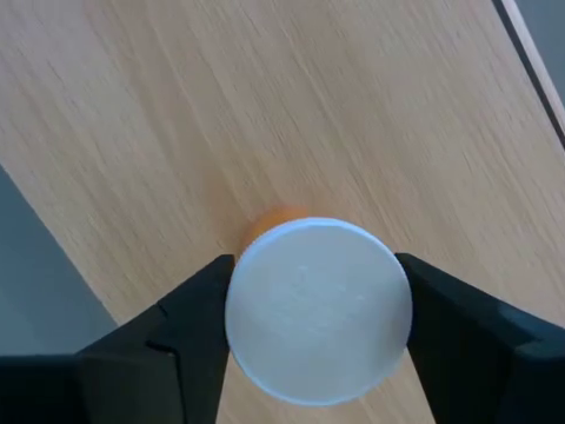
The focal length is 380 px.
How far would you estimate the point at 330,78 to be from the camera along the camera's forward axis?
14.8cm

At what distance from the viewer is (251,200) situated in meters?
0.151

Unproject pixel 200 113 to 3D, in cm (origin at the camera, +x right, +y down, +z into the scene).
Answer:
(-3.1, -3.7, 14.6)

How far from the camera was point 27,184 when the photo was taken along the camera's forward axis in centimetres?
14.3

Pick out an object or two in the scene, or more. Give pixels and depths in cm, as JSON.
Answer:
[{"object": "orange bottle", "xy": [317, 309], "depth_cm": 8.7}]

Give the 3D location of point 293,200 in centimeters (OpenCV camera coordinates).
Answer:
(0.4, -0.4, 15.2)

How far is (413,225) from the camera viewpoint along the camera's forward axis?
15.8 centimetres

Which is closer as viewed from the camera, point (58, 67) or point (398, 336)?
point (398, 336)

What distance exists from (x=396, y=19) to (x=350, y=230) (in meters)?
0.104

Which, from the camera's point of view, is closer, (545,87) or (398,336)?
(398,336)

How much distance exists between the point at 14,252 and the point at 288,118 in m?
0.149

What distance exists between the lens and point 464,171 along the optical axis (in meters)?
0.157

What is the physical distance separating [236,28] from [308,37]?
2.8cm

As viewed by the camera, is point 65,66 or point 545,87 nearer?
point 65,66

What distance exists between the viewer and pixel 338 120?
0.493ft

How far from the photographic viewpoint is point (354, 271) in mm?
86

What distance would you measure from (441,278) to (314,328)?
3.1 centimetres

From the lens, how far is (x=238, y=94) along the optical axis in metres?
0.146
